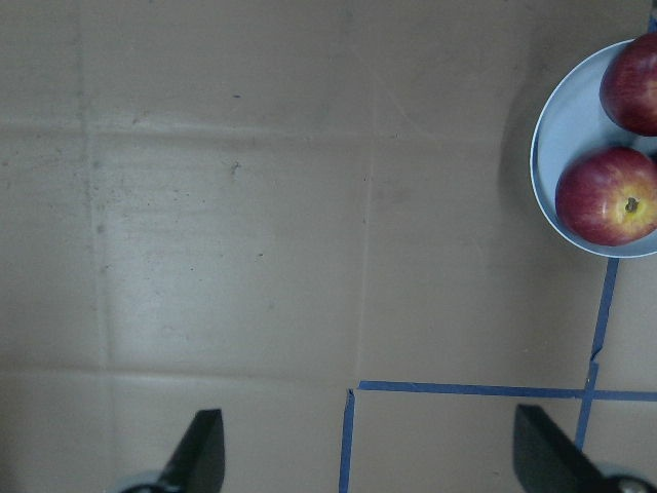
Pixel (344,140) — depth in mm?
417

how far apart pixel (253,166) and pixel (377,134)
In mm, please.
113

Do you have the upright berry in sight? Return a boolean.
False

